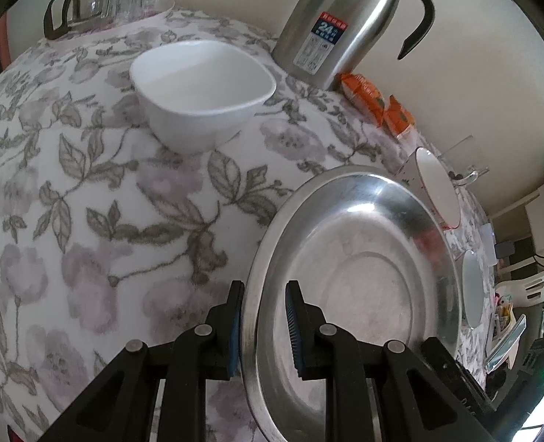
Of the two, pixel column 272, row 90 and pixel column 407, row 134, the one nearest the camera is pixel column 272, row 90.
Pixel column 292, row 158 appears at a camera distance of 22 centimeters.
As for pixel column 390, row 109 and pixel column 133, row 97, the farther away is pixel column 390, row 109.
